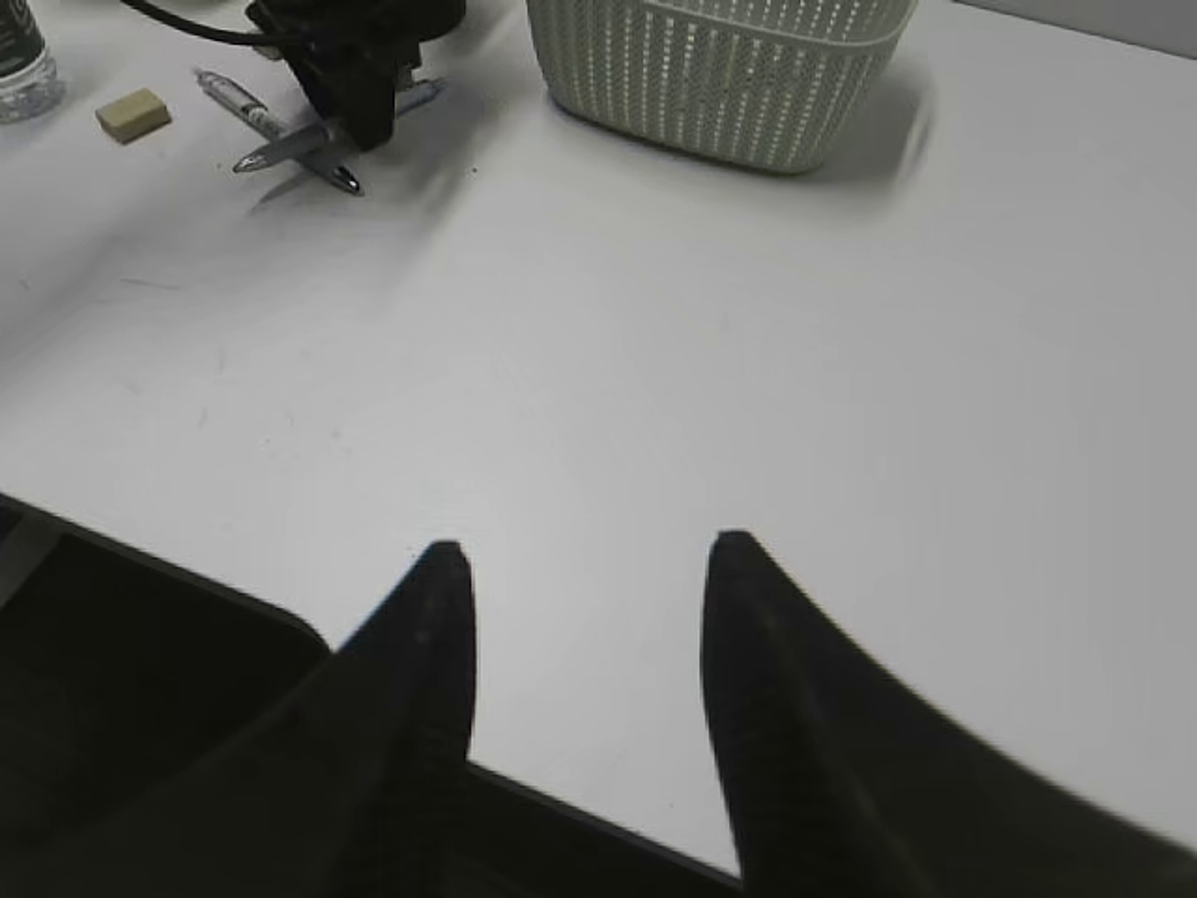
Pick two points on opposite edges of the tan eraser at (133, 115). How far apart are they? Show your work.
Real size ~ 3.3 cm
Opposite edges: (105, 129), (161, 102)
Apparent size = sqrt((161 - 105)**2 + (129 - 102)**2) = 62 px
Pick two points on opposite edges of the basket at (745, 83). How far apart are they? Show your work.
Real size ~ 18.1 cm
Opposite edges: (548, 86), (870, 86)
Apparent size = 870 - 548 = 322 px
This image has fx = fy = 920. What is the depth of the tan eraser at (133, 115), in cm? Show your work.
Depth = focal length * real size / apparent size = 920 * 3.3 / 62 = 49.0 cm
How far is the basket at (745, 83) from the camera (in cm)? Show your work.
Depth = focal length * real size / apparent size = 920 * 18.1 / 322 = 51.7 cm
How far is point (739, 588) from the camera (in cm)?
10.2
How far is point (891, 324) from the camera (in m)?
0.459
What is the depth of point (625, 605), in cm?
36.6
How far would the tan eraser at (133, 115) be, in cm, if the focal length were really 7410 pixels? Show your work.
Depth = focal length * real size / apparent size = 7410 * 3.3 / 62 = 394.4 cm
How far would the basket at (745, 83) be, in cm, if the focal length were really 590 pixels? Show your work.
Depth = focal length * real size / apparent size = 590 * 18.1 / 322 = 33.2 cm
